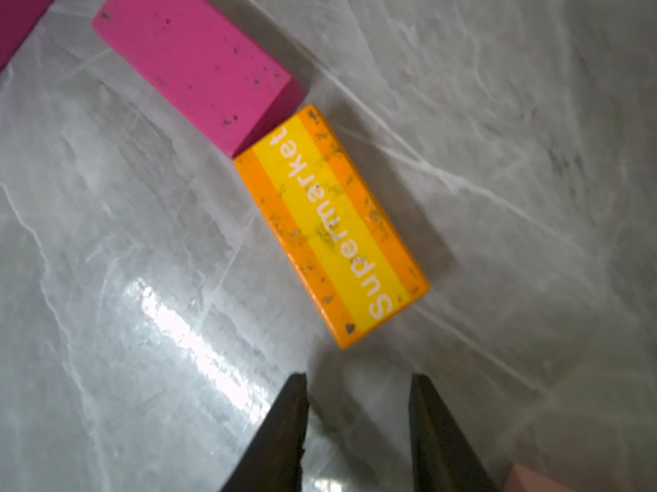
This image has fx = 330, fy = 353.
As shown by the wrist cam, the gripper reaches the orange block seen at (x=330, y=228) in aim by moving up.
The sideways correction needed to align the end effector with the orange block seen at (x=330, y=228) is 0.8 cm to the left.
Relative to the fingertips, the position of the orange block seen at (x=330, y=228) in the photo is higher.
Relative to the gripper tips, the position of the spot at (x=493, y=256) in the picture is higher.
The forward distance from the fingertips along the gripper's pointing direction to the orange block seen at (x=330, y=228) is 1.5 cm.
